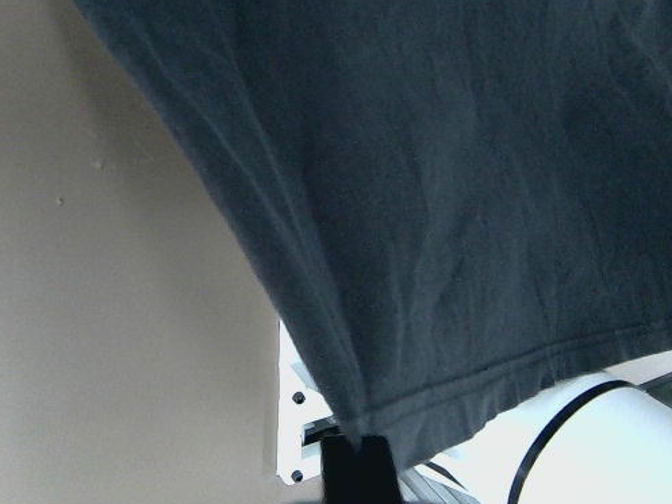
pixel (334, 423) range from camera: 33cm
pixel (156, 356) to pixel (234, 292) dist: 6cm
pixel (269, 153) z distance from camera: 35cm
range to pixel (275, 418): 40cm
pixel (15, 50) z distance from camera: 27cm
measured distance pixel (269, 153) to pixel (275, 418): 17cm
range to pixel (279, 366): 38cm
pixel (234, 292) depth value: 36cm
